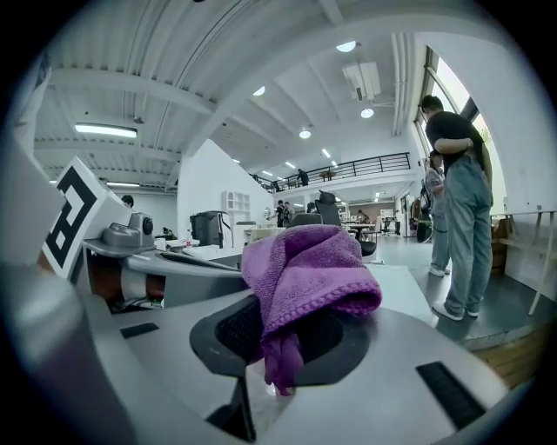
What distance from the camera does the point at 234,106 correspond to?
147.7 cm

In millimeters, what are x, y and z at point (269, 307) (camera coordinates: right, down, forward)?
(-8, 55, 79)

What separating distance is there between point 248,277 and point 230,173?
4755 millimetres

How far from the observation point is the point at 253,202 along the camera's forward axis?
16.555 ft

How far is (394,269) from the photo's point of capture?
0.453 meters

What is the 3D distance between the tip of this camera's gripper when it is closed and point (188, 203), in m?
3.491

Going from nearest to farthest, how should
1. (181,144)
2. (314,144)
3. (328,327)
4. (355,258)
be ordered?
(328,327)
(355,258)
(181,144)
(314,144)

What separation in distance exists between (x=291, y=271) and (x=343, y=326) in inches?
1.81

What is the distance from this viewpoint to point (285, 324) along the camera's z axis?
0.206ft

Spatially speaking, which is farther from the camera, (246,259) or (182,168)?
(182,168)

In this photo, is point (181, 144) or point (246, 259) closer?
point (246, 259)

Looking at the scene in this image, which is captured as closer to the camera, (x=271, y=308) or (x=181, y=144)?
(x=271, y=308)

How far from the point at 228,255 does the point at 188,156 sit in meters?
2.921

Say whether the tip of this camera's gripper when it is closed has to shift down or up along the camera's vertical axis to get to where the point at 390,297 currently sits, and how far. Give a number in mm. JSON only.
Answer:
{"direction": "down", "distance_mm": 155}

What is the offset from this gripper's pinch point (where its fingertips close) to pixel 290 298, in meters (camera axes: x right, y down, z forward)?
(0.012, -0.010, -0.036)

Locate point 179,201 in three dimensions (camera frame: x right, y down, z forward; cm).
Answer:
(-226.5, -51.1, 248.9)

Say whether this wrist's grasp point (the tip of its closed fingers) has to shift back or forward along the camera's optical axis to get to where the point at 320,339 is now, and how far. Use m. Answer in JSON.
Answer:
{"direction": "back", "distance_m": 0.039}

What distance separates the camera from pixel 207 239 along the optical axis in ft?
8.194

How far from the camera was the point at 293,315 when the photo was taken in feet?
0.204

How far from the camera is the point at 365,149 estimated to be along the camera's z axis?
4.768m

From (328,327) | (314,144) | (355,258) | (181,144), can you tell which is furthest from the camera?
(314,144)

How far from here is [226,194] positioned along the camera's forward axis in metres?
3.915

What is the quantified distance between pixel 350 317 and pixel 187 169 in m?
3.710

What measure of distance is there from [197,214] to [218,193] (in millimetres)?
1373

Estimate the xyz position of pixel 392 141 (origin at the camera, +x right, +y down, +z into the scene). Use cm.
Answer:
(470.5, -353.3, 405.5)

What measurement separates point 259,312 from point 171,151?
3.975m

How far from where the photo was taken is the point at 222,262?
109.1 cm
